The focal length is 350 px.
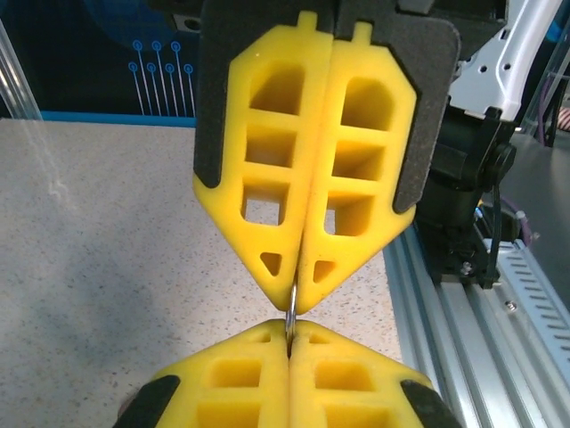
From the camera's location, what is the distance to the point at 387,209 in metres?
0.078

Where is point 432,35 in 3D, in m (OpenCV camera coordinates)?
(0.029, -0.035, 0.068)

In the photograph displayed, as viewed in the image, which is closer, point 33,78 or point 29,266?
point 29,266

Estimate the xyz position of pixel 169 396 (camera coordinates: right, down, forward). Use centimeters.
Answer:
(-2.0, 3.1, 5.9)

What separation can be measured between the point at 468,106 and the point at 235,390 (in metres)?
0.347

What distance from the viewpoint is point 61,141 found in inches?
23.78

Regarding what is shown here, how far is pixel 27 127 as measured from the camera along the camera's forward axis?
0.650m

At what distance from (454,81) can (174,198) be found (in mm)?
359

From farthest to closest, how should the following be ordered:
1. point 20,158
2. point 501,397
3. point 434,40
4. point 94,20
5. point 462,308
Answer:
point 94,20
point 20,158
point 462,308
point 501,397
point 434,40

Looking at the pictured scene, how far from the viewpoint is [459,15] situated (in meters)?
0.092

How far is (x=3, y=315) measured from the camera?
1.044ft

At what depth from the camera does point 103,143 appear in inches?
23.61

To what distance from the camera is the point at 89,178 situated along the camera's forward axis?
50.7 cm

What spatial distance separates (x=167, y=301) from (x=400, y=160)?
1.009ft

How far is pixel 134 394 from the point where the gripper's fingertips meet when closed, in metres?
0.231

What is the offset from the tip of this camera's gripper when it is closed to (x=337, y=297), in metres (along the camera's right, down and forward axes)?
(0.049, 0.047, 0.245)

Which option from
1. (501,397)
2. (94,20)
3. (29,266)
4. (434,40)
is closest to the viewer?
(434,40)

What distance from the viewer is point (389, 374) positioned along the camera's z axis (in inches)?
2.56

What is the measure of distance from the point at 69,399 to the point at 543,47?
781 mm

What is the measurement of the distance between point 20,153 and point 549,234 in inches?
30.83

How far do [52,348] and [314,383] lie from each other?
317 millimetres

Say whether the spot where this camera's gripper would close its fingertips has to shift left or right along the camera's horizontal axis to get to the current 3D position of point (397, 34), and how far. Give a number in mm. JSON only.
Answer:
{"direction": "right", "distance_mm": 21}

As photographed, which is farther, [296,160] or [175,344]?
[175,344]

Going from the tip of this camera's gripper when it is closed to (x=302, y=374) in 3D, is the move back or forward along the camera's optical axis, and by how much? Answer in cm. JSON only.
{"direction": "back", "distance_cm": 2.8}

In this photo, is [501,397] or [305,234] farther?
[501,397]

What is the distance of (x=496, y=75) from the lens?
0.999 feet

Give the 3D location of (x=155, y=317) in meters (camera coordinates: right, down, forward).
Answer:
(-0.120, 0.096, 0.318)
